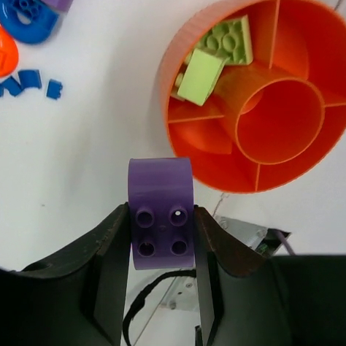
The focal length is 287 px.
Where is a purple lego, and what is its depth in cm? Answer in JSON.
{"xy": [161, 212], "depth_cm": 14.3}
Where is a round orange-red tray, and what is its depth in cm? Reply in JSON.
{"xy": [345, 109], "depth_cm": 22.4}
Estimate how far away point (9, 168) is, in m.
0.30
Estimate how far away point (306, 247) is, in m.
0.44
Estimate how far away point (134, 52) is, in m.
0.26
